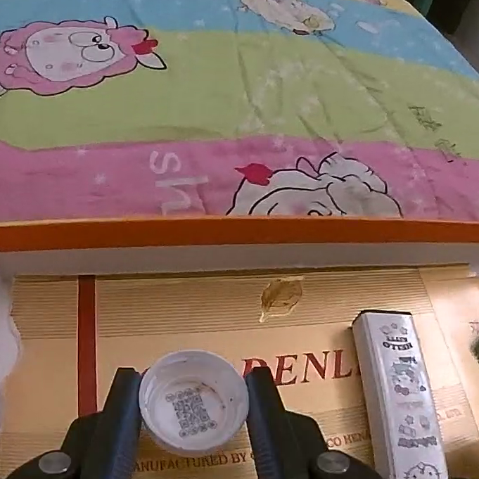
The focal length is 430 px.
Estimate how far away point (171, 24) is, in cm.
28.5
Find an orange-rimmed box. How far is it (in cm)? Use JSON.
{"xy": [271, 228], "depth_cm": 15.1}
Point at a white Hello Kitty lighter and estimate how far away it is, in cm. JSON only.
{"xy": [401, 404], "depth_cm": 13.2}
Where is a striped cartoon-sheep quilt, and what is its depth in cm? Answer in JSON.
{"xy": [201, 94], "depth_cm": 23.7}
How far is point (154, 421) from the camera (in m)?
0.116
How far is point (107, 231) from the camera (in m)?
0.141
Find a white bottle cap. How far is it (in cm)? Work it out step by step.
Position in the image: (194, 400)
Endpoints: (182, 350), (206, 453)
Size in the image = sqrt((206 - 182)^2 + (453 - 350)^2) = 106 px
Real size ≈ 3.0 cm
Distance = focal length * real size / size in the image = 430 * 3.0 / 106 = 12.2 cm
